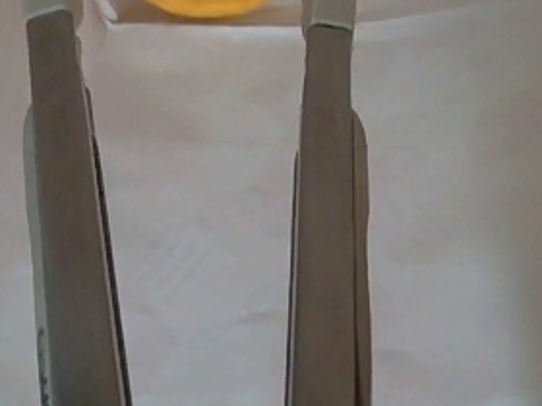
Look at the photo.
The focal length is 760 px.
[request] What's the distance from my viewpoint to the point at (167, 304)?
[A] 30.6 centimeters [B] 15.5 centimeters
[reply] [A]
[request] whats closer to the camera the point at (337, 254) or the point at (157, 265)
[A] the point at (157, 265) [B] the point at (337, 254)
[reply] [B]
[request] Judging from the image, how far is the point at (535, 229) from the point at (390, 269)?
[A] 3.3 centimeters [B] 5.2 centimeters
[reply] [B]
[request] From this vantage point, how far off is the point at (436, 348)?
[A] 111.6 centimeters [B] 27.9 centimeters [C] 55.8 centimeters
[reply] [B]
